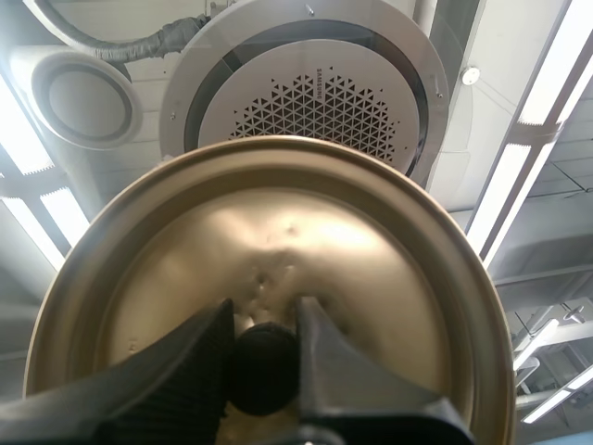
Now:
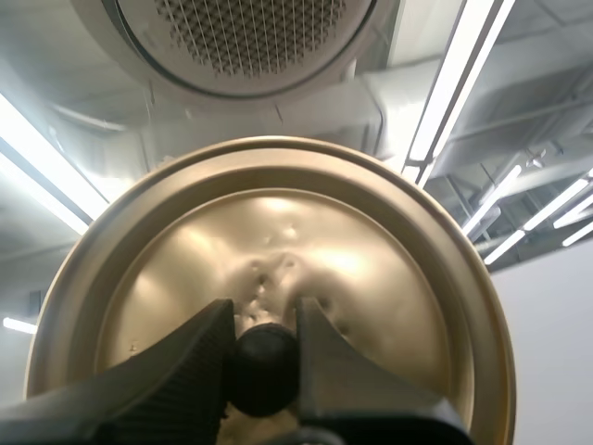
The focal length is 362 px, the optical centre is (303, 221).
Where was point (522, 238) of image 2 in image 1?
[568, 397]
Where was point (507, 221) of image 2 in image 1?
[549, 373]
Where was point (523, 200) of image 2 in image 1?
[566, 353]
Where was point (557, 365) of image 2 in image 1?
out of view
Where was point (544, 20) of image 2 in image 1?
[567, 187]
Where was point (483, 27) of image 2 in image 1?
[509, 193]
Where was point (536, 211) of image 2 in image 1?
[581, 368]
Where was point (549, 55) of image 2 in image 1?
[576, 217]
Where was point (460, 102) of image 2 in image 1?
[489, 253]
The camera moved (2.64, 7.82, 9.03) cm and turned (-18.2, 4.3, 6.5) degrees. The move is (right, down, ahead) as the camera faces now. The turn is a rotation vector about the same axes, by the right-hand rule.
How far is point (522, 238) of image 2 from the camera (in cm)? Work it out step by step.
Match in image 1: (568, 397)
Lens distortion: small
Corrected for the turn = (568, 397) rotated by (18.2, -4.3, -6.5) degrees = (519, 241)
Disparity in x = 519 − 522 = -3 px, too small to triangulate
Depth ≈ 386.8 cm
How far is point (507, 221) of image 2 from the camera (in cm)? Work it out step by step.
Match in image 1: (549, 373)
Lens distortion: small
Corrected for the turn = (549, 373) rotated by (18.2, -4.3, -6.5) degrees = (505, 223)
Disparity in x = 505 − 507 = -2 px, too small to triangulate
Depth ≈ 398.3 cm
